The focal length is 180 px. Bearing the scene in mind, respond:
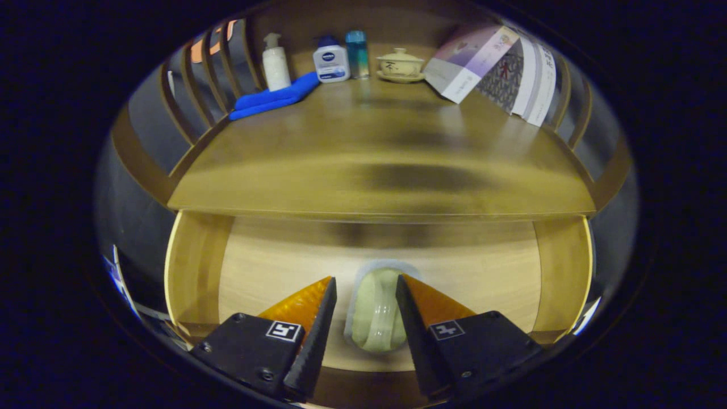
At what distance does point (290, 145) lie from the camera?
5.88 inches

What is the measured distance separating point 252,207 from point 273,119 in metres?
0.153

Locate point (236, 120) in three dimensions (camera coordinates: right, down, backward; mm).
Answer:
(-217, -163, -204)

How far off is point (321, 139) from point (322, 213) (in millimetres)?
85

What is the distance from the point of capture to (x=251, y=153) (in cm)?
14.9

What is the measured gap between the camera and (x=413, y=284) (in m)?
0.121

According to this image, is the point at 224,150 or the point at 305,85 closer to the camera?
the point at 224,150

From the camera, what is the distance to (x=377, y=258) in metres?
0.199

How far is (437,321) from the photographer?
7.1 cm

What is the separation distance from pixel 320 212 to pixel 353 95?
0.207 metres

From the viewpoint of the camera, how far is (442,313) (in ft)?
0.258

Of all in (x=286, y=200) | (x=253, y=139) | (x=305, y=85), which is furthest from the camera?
(x=305, y=85)

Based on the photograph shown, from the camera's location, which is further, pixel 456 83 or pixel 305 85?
pixel 305 85

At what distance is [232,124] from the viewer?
20.0 cm

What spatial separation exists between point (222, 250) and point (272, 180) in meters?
0.199

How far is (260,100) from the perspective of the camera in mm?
201

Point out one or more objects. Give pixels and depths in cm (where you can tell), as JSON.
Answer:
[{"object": "worktop", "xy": [375, 170]}, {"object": "blue cloth", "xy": [272, 97], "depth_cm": 20.1}, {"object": "clear plastic packet", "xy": [375, 309]}]

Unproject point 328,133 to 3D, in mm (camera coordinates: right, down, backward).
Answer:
(-37, -79, -155)
